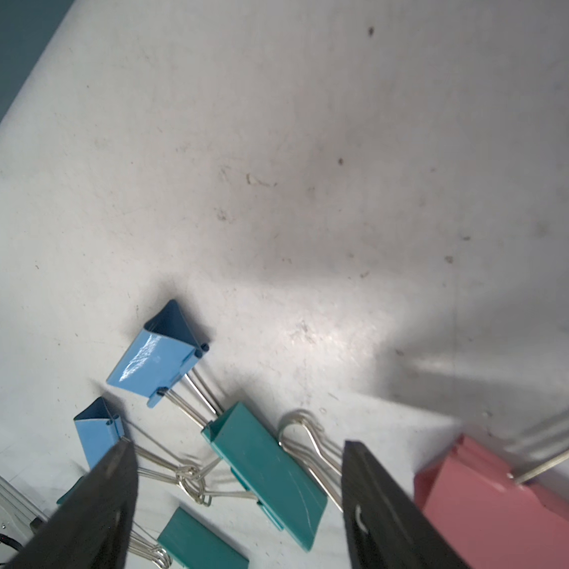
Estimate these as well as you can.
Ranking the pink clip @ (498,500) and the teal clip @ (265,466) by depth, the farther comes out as the teal clip.
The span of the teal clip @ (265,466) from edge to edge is 19 millimeters.
